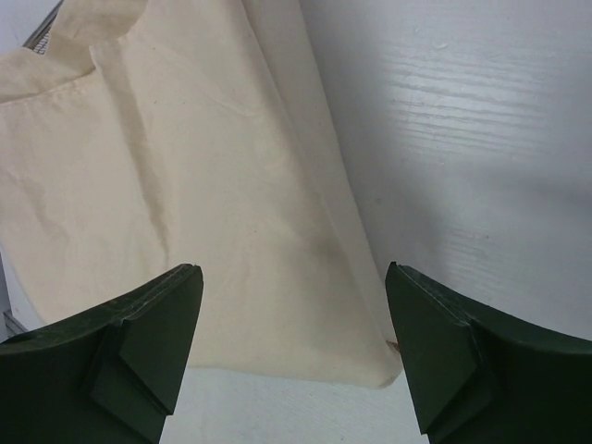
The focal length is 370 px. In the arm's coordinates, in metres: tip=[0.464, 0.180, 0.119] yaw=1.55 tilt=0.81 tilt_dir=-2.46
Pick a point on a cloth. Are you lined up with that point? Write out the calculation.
Cloth: pixel (169, 139)
Spot straight below the gripper: (341, 235)
Gap right in the image ≈ -0.139 m
Gap up in the image ≈ 0.043 m
Image right, in the arm's axes = (cos(yaw), sin(yaw)) = (cos(1.55), sin(1.55)) = (0.021, 1.000)
Image up, in the arm's axes = (-sin(yaw), cos(yaw)) = (-1.000, 0.021)
Move = gap right × image right + gap up × image up = -0.139 × (0.021, 1.000) + 0.043 × (-1.000, 0.021) = (-0.046, -0.138) m
Target = tip + move = (0.464, 0.180) + (-0.046, -0.138) = (0.418, 0.042) m
Distance to move = √((-0.046)² + (-0.138)²) = 0.145 m
Lined up (within 0.02 m)? 0.145 ≥ 0.02, so no
